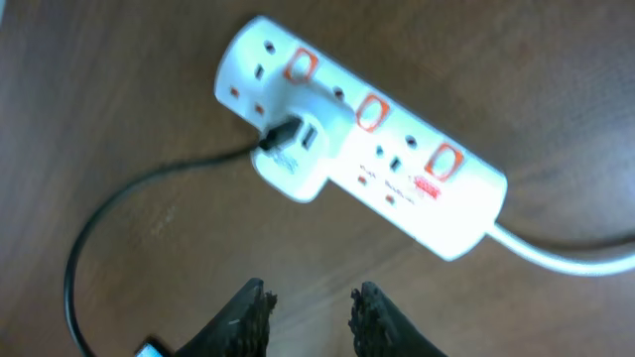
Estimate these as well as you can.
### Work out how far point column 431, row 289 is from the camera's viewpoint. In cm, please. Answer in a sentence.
The photo places point column 431, row 289 at a depth of 25.7 cm.

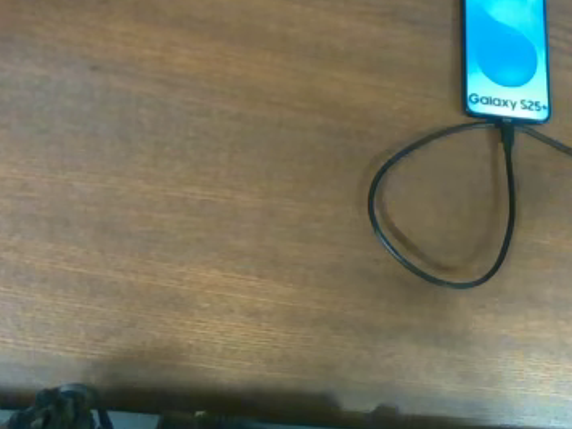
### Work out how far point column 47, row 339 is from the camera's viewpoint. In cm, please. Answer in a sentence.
The photo places point column 47, row 339 at a depth of 35.4 cm.

